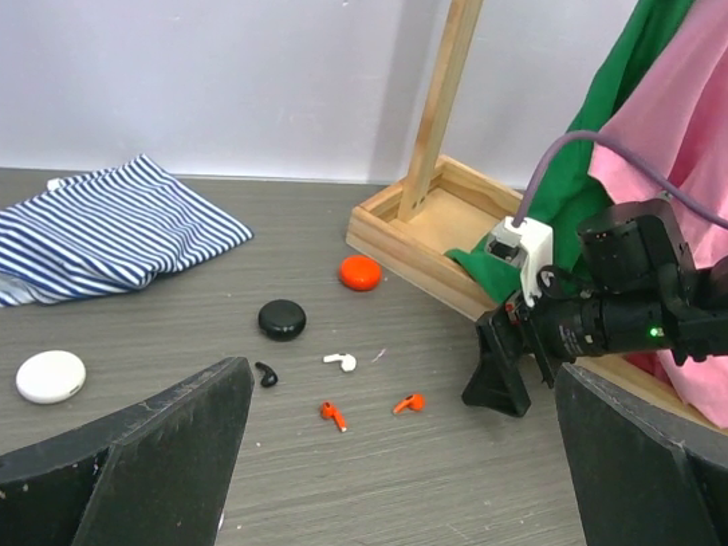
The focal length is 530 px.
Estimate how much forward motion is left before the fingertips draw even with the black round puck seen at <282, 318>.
around 25.2 centimeters
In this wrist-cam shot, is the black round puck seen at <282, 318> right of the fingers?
no
